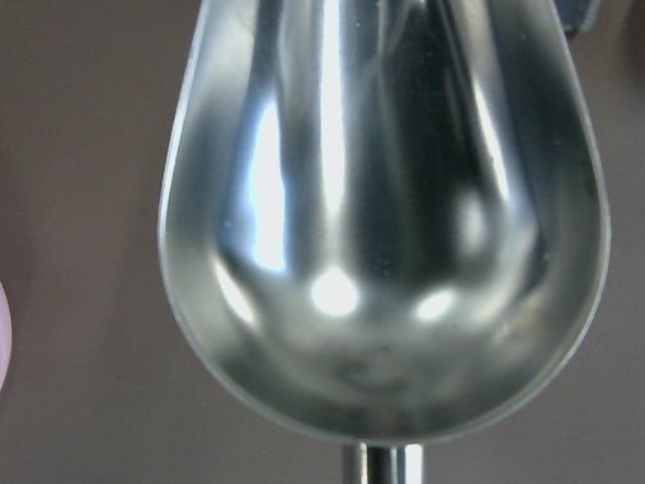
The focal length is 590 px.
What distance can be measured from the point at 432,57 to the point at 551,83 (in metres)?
0.030

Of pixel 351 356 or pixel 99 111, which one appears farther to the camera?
pixel 99 111

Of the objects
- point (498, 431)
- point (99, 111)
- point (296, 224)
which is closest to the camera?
point (296, 224)

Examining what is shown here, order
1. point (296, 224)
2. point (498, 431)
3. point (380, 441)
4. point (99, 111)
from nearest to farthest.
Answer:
point (380, 441) → point (296, 224) → point (99, 111) → point (498, 431)

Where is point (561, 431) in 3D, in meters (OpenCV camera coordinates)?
(0.166, 0.131, 0.408)

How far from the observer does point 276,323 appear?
129mm

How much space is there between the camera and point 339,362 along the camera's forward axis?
4.92 inches

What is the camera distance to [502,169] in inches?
5.39

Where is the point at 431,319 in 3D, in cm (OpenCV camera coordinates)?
(2.4, 1.7, 13.1)

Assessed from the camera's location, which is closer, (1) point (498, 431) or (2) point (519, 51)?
(2) point (519, 51)

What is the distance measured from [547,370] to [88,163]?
0.325m

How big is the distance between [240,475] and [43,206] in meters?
0.232

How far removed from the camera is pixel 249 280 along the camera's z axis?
0.432 ft

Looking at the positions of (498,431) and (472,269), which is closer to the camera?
(472,269)

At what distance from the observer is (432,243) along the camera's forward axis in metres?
0.134

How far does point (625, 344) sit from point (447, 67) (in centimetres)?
32.3

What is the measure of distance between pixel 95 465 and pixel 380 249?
1.262 ft

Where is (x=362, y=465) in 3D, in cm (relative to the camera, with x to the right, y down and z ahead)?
(0.8, 4.4, 11.6)

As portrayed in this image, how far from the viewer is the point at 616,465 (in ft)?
1.355

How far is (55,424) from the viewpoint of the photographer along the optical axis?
0.426 m

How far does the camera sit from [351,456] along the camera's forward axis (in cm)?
11.7

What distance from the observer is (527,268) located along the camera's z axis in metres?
0.135

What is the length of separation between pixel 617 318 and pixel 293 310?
1.062 feet
